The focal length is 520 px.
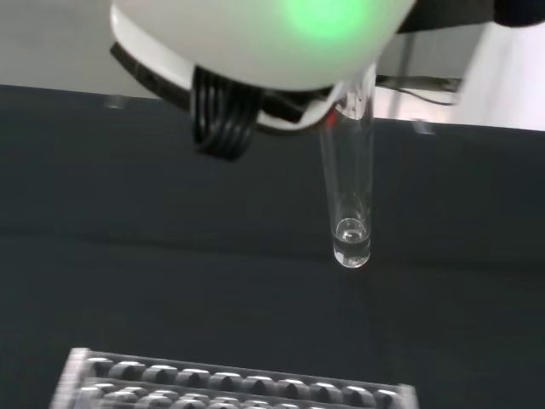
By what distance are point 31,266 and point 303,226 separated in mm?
304

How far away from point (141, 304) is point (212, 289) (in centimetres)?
7.2

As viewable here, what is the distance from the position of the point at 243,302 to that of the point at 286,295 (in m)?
0.047

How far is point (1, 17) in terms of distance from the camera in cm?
123.6

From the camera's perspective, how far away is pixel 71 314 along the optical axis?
501 millimetres

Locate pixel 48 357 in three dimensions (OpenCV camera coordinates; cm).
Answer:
(-19.9, 13.5, 46.4)

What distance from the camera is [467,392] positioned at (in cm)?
48.0

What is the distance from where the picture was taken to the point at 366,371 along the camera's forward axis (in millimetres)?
485

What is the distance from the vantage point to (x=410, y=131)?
2.765 ft

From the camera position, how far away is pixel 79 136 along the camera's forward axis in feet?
2.406

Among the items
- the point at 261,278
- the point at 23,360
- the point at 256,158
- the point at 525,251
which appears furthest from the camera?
the point at 256,158

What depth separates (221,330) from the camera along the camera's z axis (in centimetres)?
50.5

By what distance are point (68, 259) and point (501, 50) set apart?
0.984 m

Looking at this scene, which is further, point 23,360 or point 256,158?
point 256,158

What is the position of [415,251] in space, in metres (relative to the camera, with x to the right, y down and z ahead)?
(0.168, 0.056, 0.624)

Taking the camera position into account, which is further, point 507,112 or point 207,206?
point 507,112

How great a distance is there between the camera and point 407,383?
1.576 feet
